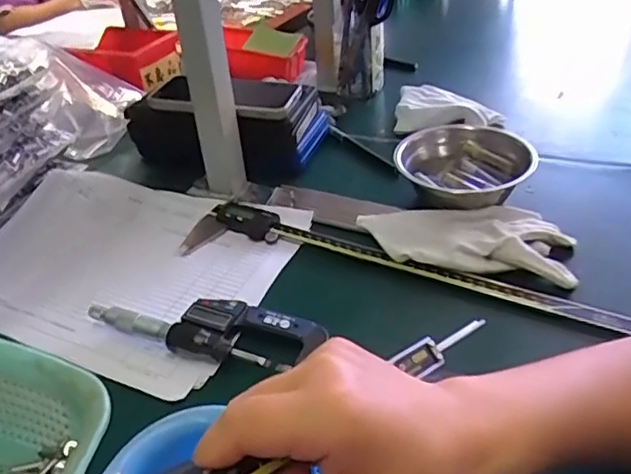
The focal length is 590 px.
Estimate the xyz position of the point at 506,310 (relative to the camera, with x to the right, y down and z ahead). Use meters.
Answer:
(0.146, 0.056, 0.454)

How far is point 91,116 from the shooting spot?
2.385ft

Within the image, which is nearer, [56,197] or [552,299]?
[552,299]

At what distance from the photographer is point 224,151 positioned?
0.58m

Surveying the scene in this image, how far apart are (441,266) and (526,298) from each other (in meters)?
0.07

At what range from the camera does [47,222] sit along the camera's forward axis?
0.58m

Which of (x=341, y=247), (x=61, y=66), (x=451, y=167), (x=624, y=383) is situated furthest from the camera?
(x=61, y=66)

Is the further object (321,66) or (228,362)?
(321,66)

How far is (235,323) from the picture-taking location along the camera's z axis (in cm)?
44.9

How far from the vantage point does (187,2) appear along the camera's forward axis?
19.04 inches

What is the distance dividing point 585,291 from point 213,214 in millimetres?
339

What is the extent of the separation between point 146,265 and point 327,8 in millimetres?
408

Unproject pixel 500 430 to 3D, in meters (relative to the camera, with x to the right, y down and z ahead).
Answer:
(0.080, 0.084, 0.257)

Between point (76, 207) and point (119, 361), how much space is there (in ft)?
0.72

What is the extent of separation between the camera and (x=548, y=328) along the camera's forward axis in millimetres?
444

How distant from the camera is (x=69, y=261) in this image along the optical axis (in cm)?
54.1

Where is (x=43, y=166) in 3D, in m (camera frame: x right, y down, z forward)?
(-0.282, -0.074, 0.608)

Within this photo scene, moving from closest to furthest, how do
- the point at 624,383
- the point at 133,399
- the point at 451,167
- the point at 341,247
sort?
the point at 624,383 < the point at 133,399 < the point at 341,247 < the point at 451,167

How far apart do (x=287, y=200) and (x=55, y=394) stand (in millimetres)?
304

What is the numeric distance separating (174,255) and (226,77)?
0.17 meters

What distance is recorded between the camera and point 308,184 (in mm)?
619

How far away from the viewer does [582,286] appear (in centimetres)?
47.4

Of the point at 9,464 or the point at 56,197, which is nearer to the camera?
the point at 9,464
